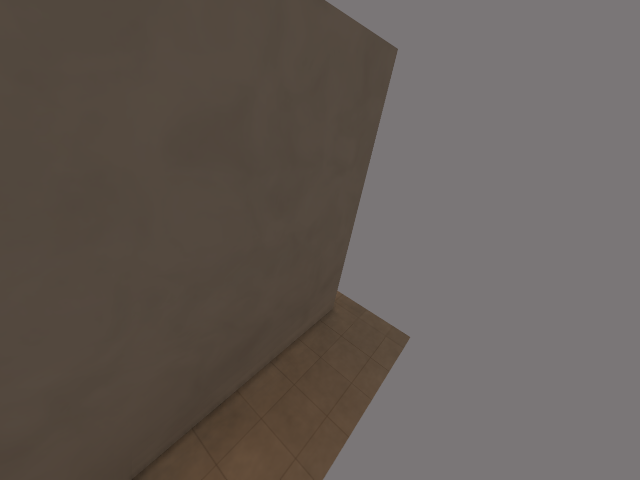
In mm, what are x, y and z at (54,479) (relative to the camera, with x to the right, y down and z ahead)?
(-1133, 1022, 1071)

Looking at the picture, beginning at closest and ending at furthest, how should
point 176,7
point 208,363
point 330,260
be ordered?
point 176,7
point 208,363
point 330,260

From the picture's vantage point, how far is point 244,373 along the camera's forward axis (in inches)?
76.81

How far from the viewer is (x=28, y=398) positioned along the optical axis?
0.87m

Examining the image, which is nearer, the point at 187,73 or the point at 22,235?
the point at 22,235

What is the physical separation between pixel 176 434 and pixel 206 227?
143.8cm

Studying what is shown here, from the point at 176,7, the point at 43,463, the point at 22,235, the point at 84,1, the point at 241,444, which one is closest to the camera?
the point at 84,1

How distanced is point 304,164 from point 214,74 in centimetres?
66.2

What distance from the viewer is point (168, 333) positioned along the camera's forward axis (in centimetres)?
121.8

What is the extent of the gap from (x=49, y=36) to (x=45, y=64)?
6.3 cm

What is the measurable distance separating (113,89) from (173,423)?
5.839 ft

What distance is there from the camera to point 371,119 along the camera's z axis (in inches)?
72.56

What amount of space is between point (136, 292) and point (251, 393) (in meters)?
1.39

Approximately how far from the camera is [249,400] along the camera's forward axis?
75.40 inches

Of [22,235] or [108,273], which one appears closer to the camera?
[22,235]

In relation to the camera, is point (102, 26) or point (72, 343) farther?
point (72, 343)

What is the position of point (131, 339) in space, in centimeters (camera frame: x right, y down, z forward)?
(-80.9, 42.7, 107.7)

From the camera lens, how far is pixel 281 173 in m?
1.36

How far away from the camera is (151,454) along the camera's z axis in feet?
4.90

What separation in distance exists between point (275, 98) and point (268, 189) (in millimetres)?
428

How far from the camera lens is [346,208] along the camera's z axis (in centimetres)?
212.6

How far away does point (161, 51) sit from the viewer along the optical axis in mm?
756

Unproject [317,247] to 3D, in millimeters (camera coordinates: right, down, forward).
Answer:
(-20, 60, 2017)
